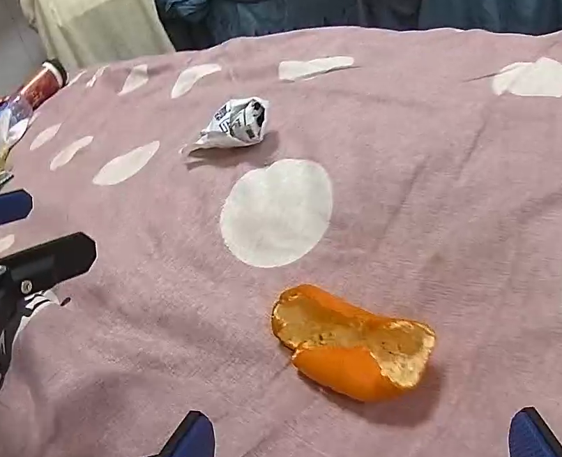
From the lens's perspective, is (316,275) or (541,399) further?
(316,275)

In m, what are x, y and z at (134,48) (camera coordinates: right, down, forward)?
(-0.560, -0.676, 1.437)

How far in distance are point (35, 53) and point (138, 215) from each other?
2051mm

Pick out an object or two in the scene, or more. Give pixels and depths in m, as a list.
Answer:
- crumpled wrapper (237, 125): 0.270 m
- orange peel (354, 345): 0.172 m

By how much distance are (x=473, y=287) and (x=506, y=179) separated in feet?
0.192

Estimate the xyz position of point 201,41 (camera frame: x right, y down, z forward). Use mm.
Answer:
(-389, -855, 1813)

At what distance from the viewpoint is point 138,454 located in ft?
0.519

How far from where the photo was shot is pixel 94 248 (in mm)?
180

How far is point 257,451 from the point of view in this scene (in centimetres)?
15.6

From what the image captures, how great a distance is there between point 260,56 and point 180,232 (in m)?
0.276

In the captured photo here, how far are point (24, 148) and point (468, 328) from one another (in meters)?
0.766

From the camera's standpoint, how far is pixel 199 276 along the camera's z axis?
0.771 ft

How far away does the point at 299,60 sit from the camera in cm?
39.1

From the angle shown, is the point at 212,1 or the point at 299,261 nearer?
the point at 299,261

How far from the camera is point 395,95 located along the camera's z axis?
0.274 m

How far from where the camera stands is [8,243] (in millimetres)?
380

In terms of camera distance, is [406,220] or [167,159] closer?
[406,220]

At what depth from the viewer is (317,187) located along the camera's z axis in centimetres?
24.6
